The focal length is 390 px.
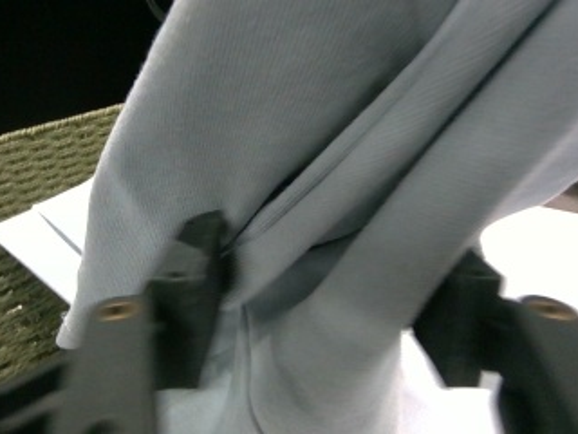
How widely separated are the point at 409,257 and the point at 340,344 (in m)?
0.028

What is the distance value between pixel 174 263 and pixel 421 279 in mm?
50

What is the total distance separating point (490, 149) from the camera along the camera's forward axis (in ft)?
0.213

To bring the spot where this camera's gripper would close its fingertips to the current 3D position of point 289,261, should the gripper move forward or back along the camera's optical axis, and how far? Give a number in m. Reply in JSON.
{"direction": "back", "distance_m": 0.022}

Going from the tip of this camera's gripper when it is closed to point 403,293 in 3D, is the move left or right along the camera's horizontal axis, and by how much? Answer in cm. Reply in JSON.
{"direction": "right", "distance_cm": 1.9}

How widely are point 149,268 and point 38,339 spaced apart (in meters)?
0.174

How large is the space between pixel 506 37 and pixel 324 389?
8.3 cm

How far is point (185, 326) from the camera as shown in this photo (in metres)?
0.072

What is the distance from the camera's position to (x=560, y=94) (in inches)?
2.32

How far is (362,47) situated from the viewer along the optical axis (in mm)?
81

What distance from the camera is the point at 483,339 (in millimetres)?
77

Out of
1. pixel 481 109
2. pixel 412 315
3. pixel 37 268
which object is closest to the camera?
pixel 481 109

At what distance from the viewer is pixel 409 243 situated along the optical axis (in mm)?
78

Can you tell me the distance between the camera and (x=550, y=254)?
0.310 m

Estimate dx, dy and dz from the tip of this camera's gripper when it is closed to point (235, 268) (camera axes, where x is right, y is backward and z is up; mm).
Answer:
(-18, 19, -6)

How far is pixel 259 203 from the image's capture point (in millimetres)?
90

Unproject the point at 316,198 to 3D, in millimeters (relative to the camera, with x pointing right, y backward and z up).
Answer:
(6, -81, 4)

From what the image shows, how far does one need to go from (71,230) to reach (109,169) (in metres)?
0.125

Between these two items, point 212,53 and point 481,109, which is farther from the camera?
point 212,53

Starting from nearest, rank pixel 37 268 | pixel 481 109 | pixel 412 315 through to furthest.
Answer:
pixel 481 109, pixel 412 315, pixel 37 268

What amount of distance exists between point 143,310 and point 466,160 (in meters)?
0.060

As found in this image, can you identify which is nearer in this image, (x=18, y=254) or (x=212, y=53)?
(x=212, y=53)

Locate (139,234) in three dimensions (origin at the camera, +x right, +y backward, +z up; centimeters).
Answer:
(-3.6, -9.4, -0.4)

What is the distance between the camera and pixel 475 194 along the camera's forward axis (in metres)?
0.070

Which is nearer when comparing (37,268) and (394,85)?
(394,85)

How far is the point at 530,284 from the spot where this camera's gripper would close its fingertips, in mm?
240

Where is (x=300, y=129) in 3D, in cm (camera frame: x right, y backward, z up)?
(0.2, -8.0, 1.8)
